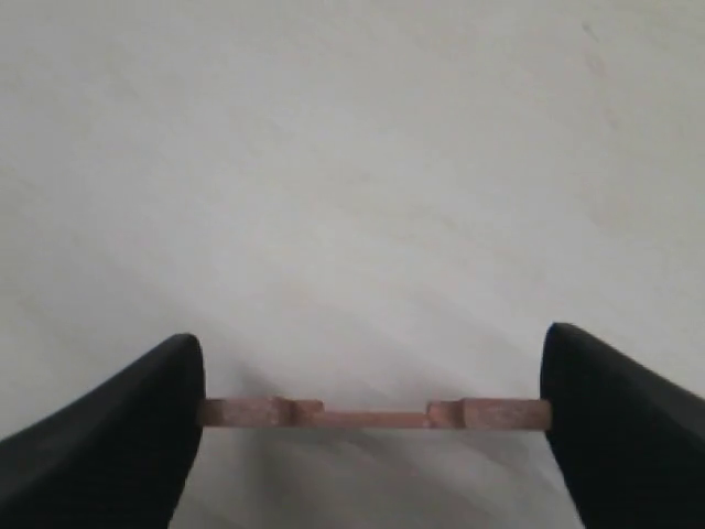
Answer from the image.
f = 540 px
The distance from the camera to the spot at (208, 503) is 6.1in.
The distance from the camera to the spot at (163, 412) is 3.9in.
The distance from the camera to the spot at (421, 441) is 6.2in.
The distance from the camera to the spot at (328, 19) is 7.7in.
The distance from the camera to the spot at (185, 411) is 4.3in.
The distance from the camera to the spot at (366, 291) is 6.7in.
